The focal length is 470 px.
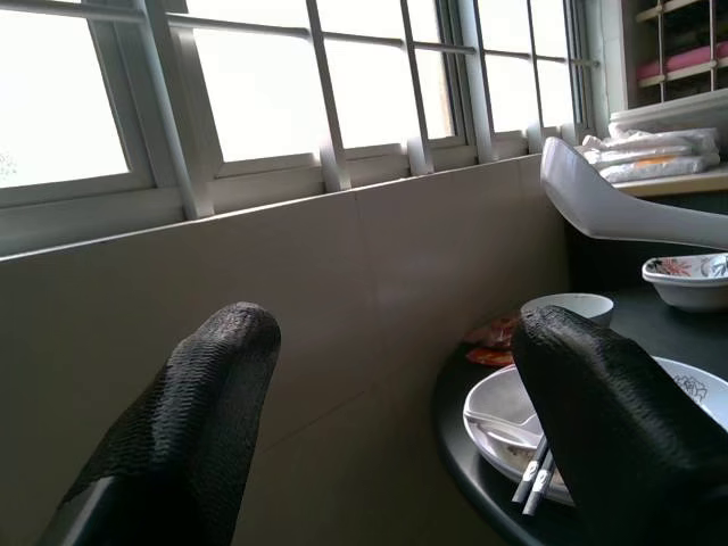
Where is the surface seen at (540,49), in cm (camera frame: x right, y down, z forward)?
(39.0, -49.5, 101.2)

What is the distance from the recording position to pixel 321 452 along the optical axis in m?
0.496

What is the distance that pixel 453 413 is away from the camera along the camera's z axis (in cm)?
47.6

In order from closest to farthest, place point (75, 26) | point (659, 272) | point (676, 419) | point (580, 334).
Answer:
point (676, 419)
point (580, 334)
point (75, 26)
point (659, 272)

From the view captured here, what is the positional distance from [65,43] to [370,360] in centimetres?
43.1

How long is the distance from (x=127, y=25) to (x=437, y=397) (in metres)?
0.488

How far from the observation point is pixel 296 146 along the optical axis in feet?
1.922

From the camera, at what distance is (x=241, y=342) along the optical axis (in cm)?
8.1

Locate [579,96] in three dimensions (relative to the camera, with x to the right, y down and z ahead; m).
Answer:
(0.542, -0.446, 1.154)

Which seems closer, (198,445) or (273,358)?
(198,445)

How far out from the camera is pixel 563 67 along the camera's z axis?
1.054 m

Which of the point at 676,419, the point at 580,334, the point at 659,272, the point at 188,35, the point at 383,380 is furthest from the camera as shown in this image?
the point at 659,272

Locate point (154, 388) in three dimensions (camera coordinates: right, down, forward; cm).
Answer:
(-3.1, 1.7, 6.8)

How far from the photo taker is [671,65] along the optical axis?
3.665ft

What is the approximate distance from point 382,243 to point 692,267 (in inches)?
18.66

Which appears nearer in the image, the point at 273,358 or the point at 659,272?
the point at 273,358

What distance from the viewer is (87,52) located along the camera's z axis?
41.9 centimetres

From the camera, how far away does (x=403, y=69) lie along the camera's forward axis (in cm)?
69.9

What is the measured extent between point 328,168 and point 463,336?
0.304 m

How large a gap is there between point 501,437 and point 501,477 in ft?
0.163

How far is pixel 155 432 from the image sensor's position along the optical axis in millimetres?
61

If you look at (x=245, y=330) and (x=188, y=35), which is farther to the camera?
(x=188, y=35)

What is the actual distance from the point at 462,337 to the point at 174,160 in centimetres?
44.1
